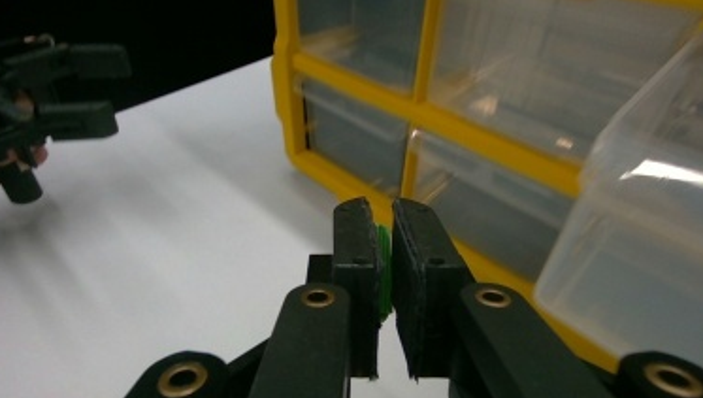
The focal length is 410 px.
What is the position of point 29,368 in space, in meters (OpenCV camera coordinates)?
(-0.205, 0.108, 0.253)

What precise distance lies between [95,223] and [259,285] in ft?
0.55

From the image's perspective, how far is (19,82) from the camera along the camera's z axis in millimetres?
288

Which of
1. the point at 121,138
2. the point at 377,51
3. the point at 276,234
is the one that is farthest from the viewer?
the point at 121,138

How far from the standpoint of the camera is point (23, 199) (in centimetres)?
32.8

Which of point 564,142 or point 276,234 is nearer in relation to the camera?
point 564,142

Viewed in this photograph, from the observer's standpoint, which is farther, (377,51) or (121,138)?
(121,138)

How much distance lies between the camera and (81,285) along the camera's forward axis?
0.30m

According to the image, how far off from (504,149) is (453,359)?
0.18 metres

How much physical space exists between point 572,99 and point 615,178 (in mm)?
115

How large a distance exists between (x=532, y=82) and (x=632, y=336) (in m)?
0.13

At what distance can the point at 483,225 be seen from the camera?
282mm

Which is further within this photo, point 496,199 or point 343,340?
point 496,199

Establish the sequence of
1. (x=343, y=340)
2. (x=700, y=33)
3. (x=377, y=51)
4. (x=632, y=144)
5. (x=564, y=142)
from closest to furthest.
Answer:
(x=343, y=340) < (x=632, y=144) < (x=700, y=33) < (x=564, y=142) < (x=377, y=51)

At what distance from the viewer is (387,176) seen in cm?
32.8

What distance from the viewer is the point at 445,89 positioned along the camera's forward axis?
250mm

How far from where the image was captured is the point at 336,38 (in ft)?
0.97

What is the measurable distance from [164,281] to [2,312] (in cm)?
11.0

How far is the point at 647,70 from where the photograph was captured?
17.3cm

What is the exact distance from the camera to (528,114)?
0.725 feet

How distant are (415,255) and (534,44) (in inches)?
6.42

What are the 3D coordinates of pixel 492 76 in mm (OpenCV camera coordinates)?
(77, -67, 225)

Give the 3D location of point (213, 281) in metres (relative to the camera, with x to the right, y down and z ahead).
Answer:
(-0.104, 0.063, 0.306)
